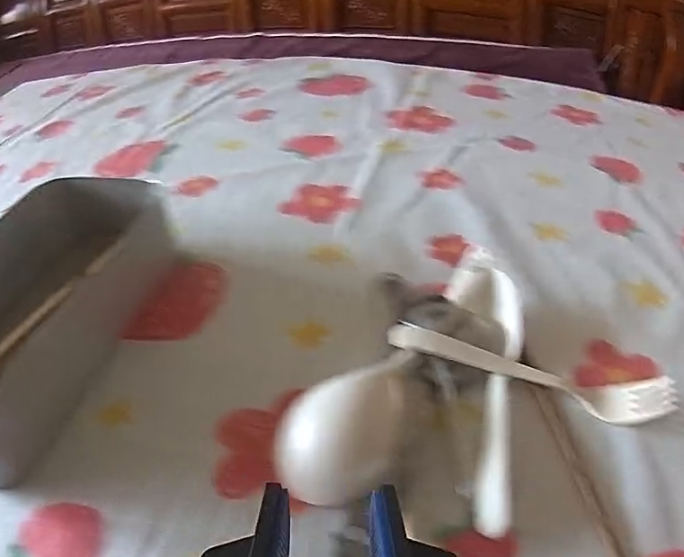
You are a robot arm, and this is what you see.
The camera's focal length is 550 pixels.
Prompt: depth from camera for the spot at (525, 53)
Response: 107.5 cm

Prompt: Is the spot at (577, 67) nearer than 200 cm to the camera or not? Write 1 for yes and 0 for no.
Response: 1

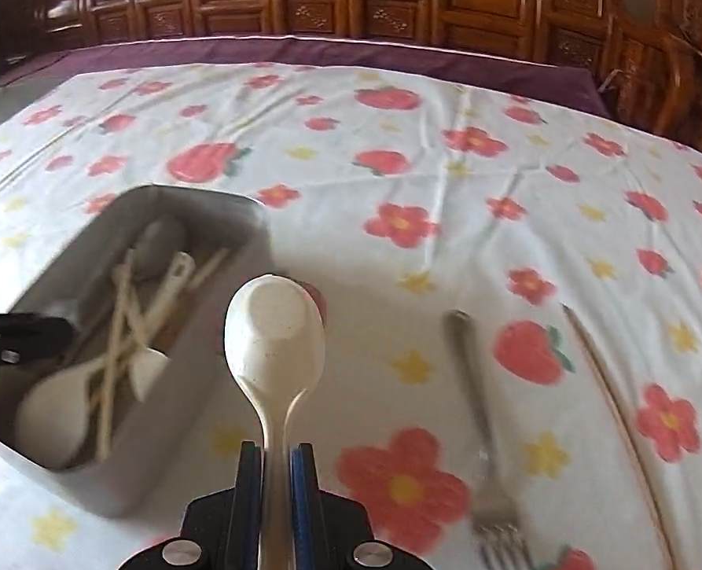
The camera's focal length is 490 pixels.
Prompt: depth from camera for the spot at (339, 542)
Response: 8.2 cm

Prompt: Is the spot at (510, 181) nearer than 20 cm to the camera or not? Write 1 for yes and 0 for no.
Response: 0

